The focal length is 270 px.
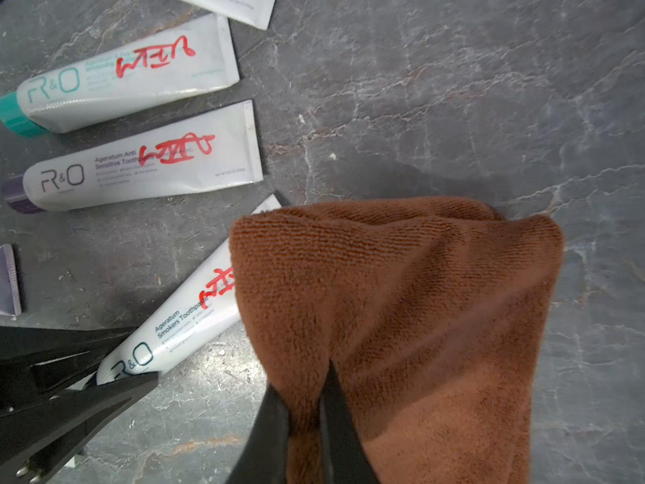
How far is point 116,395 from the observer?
14.6 centimetres

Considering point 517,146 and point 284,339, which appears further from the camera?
point 517,146

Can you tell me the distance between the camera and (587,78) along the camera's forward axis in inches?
6.03

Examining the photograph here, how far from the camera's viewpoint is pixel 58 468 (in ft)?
0.482

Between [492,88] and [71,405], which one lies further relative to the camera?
[492,88]

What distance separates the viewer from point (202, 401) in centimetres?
18.5

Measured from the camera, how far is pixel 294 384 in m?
0.078

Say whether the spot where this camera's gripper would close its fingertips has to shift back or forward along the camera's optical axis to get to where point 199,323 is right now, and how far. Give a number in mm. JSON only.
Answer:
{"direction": "forward", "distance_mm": 64}

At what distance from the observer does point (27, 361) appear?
0.447ft

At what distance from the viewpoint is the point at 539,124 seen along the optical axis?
156 mm

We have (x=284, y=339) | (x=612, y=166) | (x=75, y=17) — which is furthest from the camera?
(x=75, y=17)

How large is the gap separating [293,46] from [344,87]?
4.1cm

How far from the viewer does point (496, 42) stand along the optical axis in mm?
156

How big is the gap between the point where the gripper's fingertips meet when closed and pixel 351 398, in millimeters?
25

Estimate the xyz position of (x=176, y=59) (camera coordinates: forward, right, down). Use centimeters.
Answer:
(16.2, -9.3, -10.8)

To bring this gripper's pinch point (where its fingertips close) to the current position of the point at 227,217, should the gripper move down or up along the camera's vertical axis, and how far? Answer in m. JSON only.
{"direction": "up", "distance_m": 0.064}

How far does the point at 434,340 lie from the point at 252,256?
0.105 meters

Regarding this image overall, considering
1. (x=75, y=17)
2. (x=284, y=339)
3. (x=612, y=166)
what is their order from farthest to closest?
(x=75, y=17)
(x=612, y=166)
(x=284, y=339)

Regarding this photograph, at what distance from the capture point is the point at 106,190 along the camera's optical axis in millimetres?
162

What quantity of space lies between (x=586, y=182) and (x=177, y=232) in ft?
0.799

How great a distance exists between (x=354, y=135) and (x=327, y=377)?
0.420ft

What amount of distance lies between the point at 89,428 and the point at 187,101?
0.656 feet

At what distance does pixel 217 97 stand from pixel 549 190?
20.4 cm

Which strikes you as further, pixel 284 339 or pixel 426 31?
pixel 426 31

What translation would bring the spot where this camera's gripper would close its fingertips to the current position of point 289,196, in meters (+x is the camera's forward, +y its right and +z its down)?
(0.076, -0.014, -0.076)

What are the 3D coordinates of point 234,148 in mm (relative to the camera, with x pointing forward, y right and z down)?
(166, -56, -55)

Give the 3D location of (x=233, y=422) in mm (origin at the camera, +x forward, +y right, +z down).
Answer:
(183, -62, 115)
